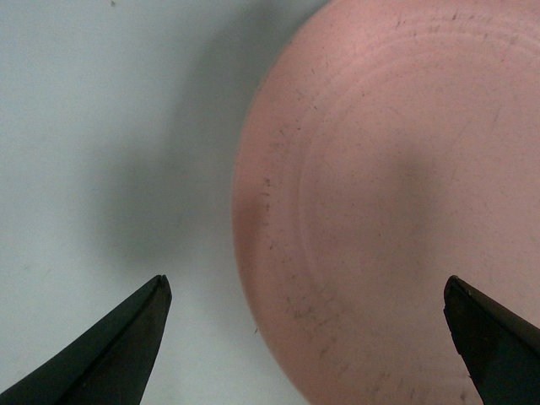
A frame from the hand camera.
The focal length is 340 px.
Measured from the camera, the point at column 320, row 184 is 6.2 inches away.
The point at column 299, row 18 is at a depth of 6.4 inches.
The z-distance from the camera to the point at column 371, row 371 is 5.9 inches.
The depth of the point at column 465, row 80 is 6.5 inches.
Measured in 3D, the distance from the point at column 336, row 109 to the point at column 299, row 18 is 1.9 inches.
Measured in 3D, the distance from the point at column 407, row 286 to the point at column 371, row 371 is 1.7 inches.
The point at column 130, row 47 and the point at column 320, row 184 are 4.5 inches apart.
